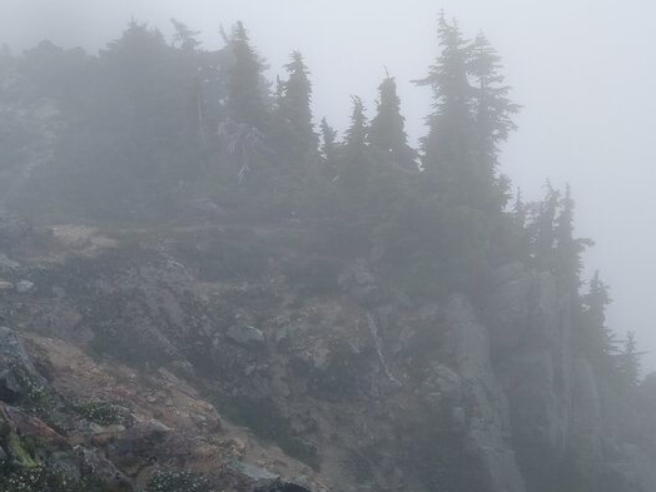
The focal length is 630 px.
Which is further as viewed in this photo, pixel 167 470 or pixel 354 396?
pixel 354 396

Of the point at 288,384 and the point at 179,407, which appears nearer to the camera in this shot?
the point at 179,407

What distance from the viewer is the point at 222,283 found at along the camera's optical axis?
37469mm

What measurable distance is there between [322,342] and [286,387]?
347 cm

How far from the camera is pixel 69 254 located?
35781 mm

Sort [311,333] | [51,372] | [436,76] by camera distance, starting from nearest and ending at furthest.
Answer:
[51,372] < [311,333] < [436,76]

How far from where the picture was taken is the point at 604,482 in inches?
1504

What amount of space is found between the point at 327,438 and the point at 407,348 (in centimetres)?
775

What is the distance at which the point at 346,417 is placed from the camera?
33.2 metres

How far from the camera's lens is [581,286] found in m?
52.2

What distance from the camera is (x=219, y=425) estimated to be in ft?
89.8

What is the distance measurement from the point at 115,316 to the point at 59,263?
5612 mm

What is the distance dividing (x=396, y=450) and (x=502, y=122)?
1183 inches

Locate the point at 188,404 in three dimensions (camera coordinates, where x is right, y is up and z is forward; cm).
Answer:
(-620, -706, 2754)

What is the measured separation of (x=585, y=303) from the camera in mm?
51812

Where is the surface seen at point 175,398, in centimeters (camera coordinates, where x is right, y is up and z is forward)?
(-678, -681, 2762)

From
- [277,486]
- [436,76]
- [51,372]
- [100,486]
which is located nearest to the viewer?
[100,486]

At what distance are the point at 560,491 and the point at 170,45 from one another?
53982 millimetres

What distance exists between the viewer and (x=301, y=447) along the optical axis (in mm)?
30367

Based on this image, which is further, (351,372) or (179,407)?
(351,372)

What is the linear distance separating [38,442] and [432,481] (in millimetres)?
21666

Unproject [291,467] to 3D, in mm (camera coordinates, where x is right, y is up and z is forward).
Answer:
(-1664, -9899, 27925)

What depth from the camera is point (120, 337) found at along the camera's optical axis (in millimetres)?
30461
